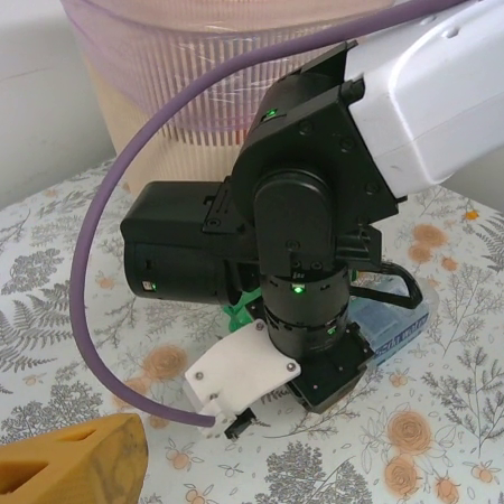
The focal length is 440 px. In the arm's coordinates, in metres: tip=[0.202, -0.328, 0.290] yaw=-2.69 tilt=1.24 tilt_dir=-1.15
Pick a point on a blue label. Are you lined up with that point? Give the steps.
Blue label: pixel (399, 327)
Going straight down, the gripper lands: below the picture
Offset right in the picture ≈ 0.093 m
Offset up in the picture ≈ 0.223 m
Picture right, in the arm's axes = (cos(yaw), sin(yaw)) = (cos(-2.69), sin(-2.69)) = (-0.900, -0.436)
Picture up, in the arm's axes = (-sin(yaw), cos(yaw)) = (0.436, -0.900)
Move = offset right * picture right + offset up * picture up = 0.093 * (-0.900, -0.436) + 0.223 * (0.436, -0.900) = (0.014, -0.241) m
Target = tip + move = (0.202, -0.328) + (0.014, -0.241) = (0.216, -0.569) m
Length of the move = sqrt(0.014^2 + (-0.241)^2) = 0.241 m
Lined up (within 0.02 m)? 0.241 >= 0.02, so no
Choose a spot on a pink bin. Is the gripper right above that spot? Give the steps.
Pink bin: pixel (177, 68)
Going straight down, the gripper lands: below the picture
Offset right in the picture ≈ -0.092 m
Offset up in the picture ≈ 0.252 m
Picture right, in the arm's axes = (cos(yaw), sin(yaw)) = (cos(-2.69), sin(-2.69)) = (-0.900, -0.436)
Picture up, in the arm's axes = (-sin(yaw), cos(yaw)) = (0.436, -0.900)
Move = offset right * picture right + offset up * picture up = -0.092 * (-0.900, -0.436) + 0.252 * (0.436, -0.900) = (0.193, -0.187) m
Target = tip + move = (0.202, -0.328) + (0.193, -0.187) = (0.395, -0.515) m
Length of the move = sqrt(0.193^2 + (-0.187)^2) = 0.269 m
Lined up (within 0.02 m)? 0.269 >= 0.02, so no
